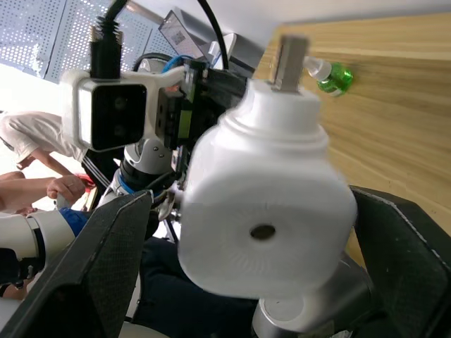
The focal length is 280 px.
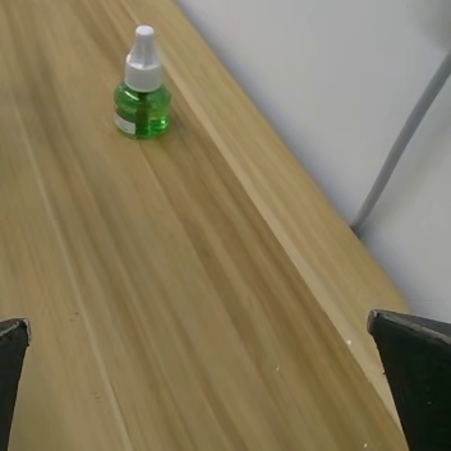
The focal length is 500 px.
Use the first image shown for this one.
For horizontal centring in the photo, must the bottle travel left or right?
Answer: Left
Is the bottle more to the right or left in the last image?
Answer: Left
